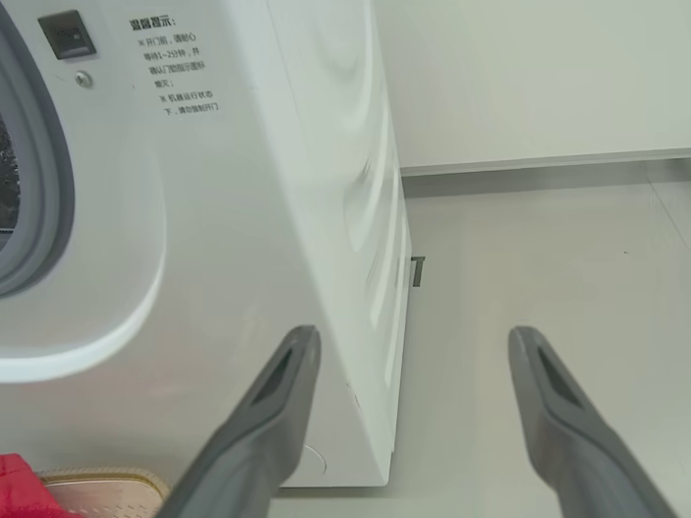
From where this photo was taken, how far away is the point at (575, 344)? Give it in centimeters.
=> 61.3
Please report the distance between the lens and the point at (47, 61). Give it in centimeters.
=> 27.9
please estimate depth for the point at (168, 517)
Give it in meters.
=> 0.064
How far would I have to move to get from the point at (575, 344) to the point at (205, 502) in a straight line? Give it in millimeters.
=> 643
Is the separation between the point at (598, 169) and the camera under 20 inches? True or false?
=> False
